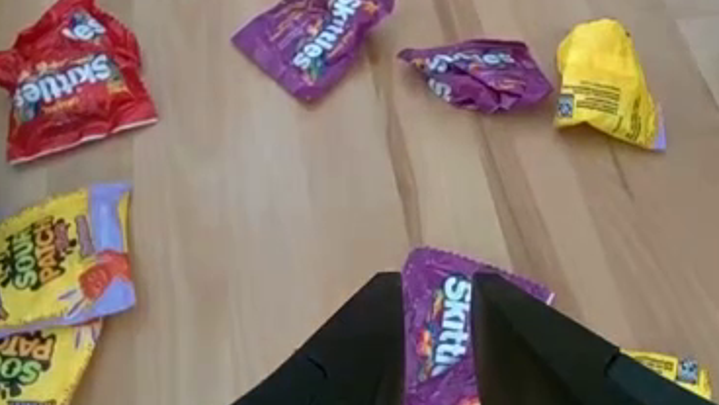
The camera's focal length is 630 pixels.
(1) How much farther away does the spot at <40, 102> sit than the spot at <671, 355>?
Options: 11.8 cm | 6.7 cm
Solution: 6.7 cm
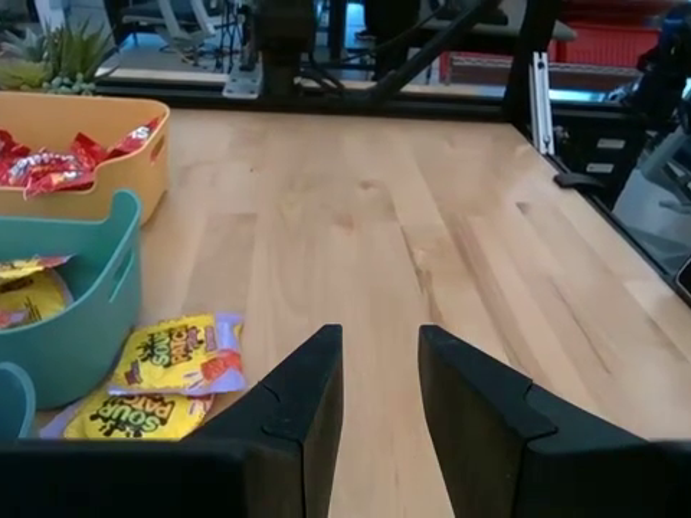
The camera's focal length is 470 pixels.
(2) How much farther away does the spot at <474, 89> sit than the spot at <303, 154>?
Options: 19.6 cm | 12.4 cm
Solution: 19.6 cm
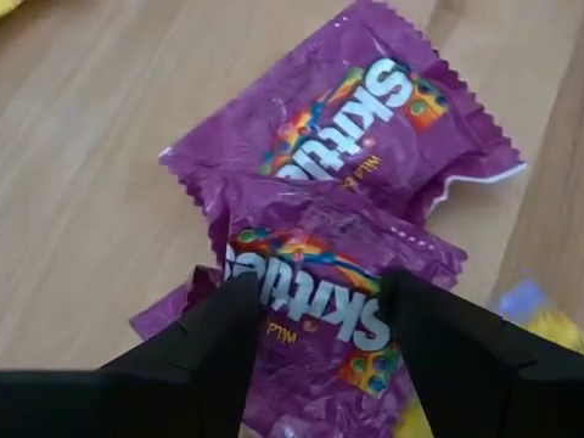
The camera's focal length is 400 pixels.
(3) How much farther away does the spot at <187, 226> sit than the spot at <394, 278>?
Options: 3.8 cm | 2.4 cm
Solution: 2.4 cm
